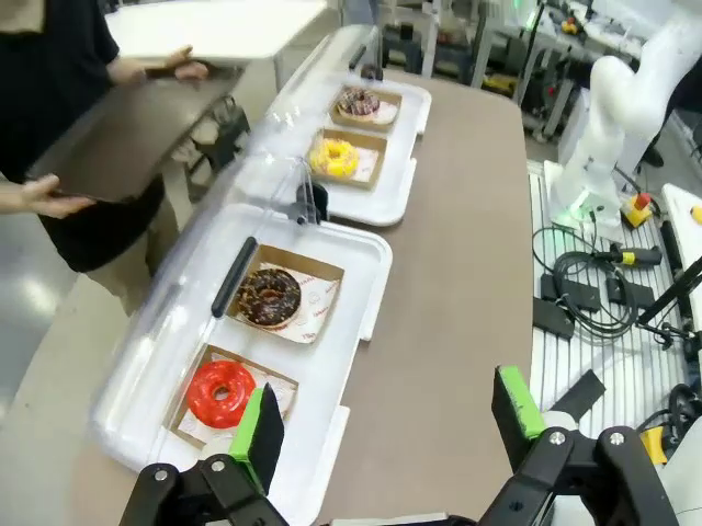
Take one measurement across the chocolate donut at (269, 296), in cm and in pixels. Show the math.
Real size ≈ 8.9 cm
Opposite edges: (247, 319), (290, 275)
Apparent size = √((290 - 247)² + (319 - 275)²) = 62 px
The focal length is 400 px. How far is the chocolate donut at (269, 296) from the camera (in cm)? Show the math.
Distance from the camera = focal length · real size / apparent size = 400 · 8.9 / 62 = 57.4 cm
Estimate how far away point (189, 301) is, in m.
0.378
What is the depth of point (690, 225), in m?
0.842
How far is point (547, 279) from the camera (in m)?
0.793
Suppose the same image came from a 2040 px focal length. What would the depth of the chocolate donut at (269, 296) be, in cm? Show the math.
Distance from the camera = focal length · real size / apparent size = 2040 · 8.9 / 62 = 292.8 cm
